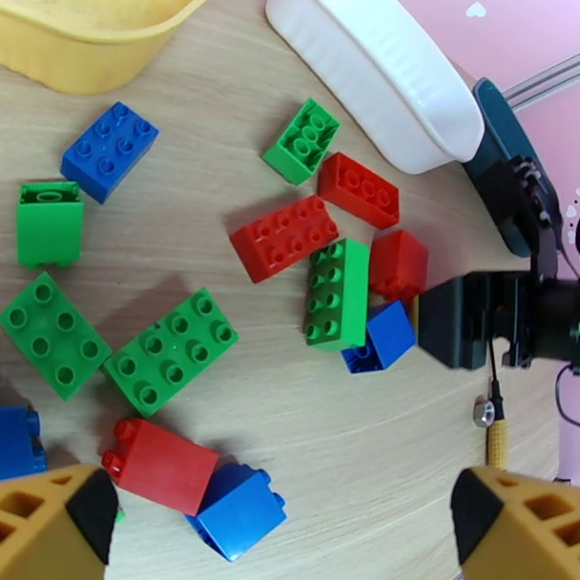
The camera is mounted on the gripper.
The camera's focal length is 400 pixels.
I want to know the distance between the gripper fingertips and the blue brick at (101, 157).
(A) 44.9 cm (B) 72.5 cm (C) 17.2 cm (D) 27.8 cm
(C)
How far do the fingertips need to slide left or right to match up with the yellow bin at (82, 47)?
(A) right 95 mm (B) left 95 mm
(B)
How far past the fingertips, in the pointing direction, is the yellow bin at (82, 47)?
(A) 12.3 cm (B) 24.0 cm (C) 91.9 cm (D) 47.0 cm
(A)
